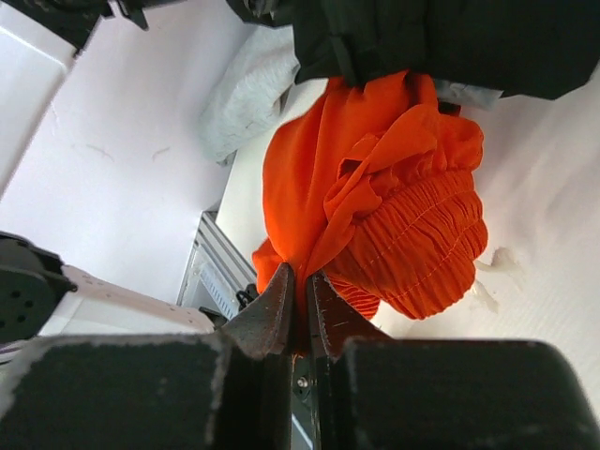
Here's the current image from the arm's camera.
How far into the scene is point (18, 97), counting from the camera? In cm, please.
about 26.6cm
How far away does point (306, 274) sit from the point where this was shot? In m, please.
about 0.124m
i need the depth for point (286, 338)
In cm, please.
about 7.7cm
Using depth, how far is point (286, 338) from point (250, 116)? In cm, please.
about 47.1cm
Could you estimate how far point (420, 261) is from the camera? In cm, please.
about 16.1cm
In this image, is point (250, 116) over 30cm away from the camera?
yes
